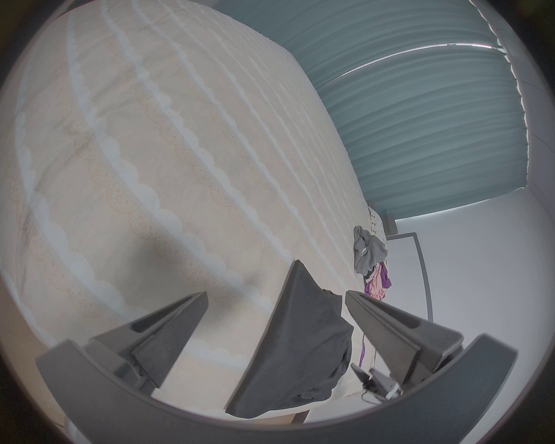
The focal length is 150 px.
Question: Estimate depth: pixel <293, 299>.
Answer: 204 millimeters or so.

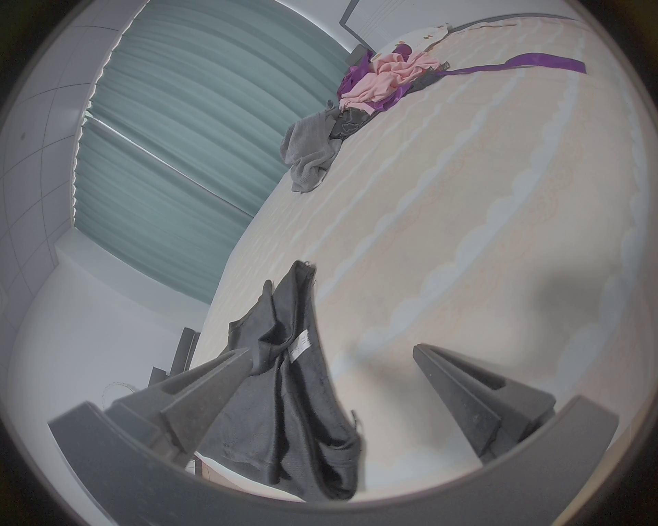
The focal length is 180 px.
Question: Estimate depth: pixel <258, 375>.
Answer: 172 millimeters or so.

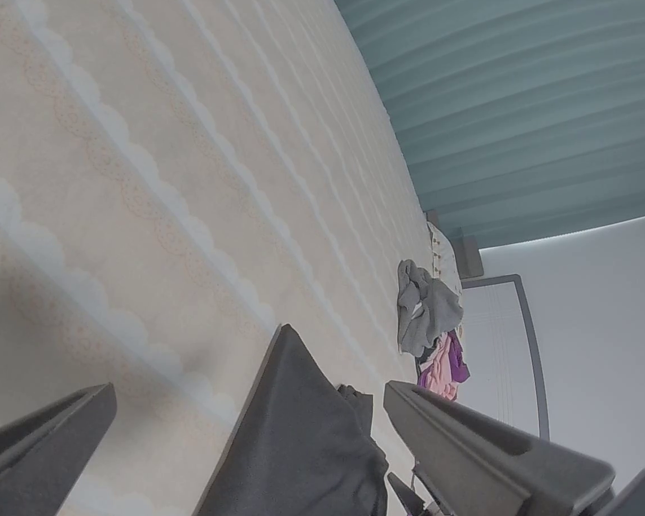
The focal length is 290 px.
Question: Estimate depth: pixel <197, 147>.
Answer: 184 millimeters or so.

